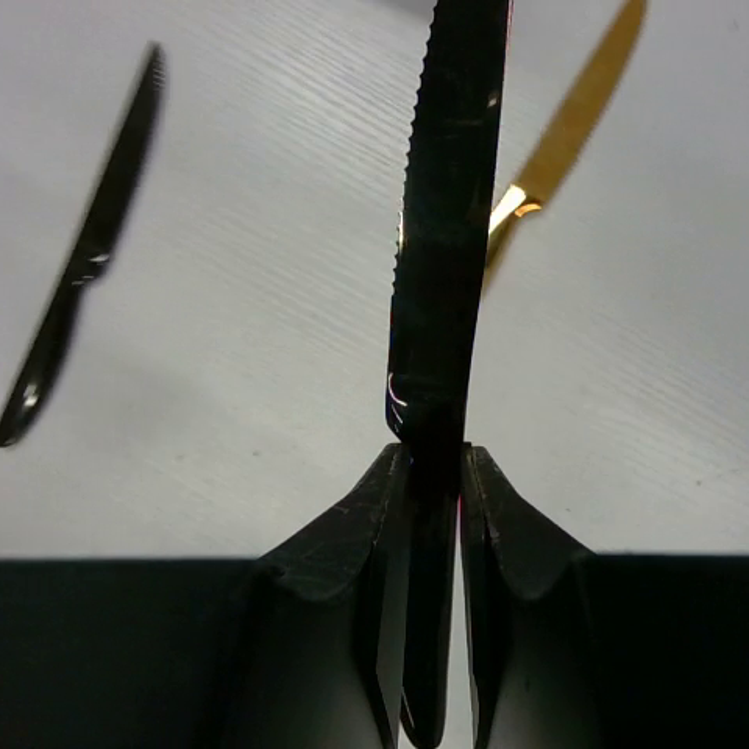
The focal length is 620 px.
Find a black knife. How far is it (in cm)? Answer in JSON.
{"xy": [91, 253], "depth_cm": 30.1}
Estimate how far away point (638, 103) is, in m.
0.282
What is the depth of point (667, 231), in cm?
28.4
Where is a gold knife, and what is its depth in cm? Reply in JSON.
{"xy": [542, 175], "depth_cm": 28.5}
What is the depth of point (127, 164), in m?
0.297
